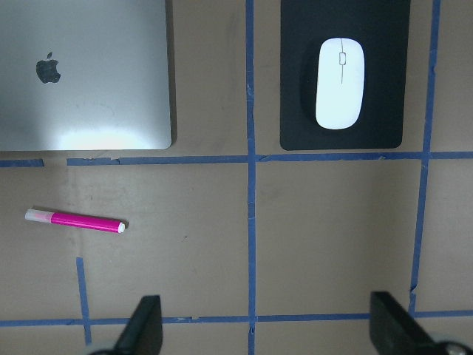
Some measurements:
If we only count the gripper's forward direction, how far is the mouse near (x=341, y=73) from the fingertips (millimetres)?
roughly 279 millimetres
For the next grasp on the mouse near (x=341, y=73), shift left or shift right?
right
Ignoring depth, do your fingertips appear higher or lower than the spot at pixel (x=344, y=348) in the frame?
higher
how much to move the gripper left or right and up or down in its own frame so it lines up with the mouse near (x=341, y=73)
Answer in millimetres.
right: 115 millimetres and up: 162 millimetres
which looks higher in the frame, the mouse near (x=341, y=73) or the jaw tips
the mouse near (x=341, y=73)
